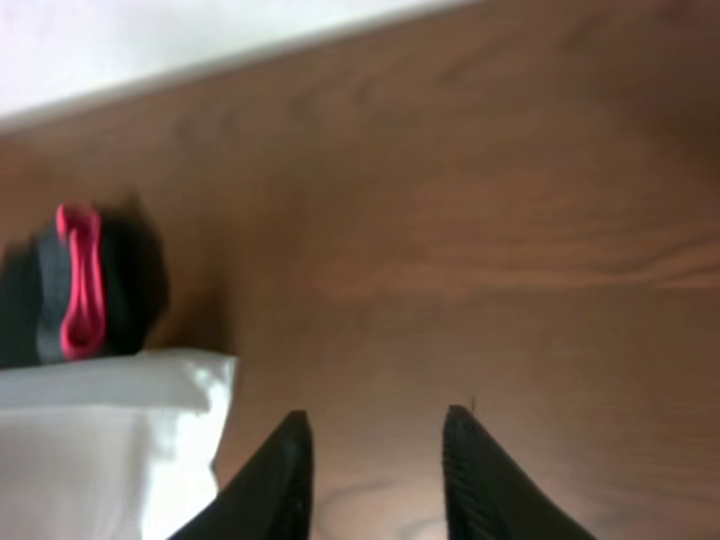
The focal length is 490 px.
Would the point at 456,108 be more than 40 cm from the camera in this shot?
Yep

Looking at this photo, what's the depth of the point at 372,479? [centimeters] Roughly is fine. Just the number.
46

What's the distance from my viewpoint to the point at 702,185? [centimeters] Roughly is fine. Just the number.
39

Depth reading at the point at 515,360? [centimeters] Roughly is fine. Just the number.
42

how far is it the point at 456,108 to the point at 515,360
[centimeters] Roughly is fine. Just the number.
26

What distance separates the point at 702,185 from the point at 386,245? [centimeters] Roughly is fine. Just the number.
28

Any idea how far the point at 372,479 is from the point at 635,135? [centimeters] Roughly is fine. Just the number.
39

